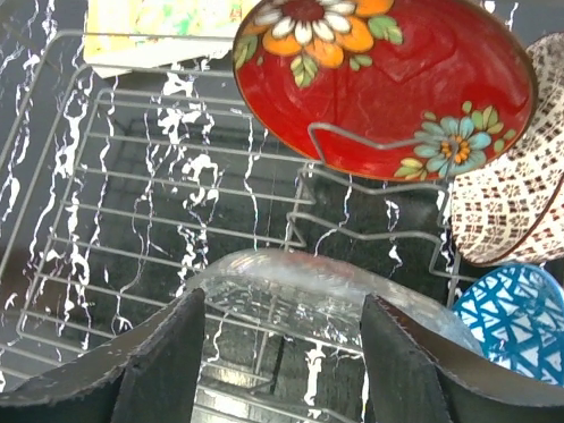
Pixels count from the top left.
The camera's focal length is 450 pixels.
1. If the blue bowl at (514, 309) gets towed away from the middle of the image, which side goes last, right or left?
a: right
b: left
b
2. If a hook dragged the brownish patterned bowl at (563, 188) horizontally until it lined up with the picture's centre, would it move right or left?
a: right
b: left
b
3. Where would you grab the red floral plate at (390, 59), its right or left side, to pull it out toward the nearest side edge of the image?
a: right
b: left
a
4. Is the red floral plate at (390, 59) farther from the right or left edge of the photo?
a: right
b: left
b
